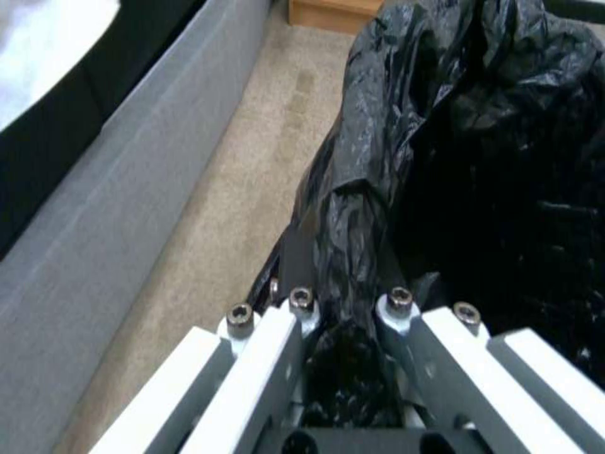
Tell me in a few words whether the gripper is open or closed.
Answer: At least partly open
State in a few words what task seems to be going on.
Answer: Handling a black trash bag
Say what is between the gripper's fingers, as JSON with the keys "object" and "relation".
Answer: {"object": "black plastic", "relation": "between the gripper's fingers"}
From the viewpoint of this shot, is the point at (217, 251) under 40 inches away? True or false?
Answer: true
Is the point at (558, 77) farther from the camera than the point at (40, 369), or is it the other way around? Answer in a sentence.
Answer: The point at (40, 369) is deeper.
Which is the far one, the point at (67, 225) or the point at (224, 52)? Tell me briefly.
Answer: Probably the point at (224, 52).
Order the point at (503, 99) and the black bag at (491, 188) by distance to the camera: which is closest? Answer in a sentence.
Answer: The nearer one is the point at (503, 99).
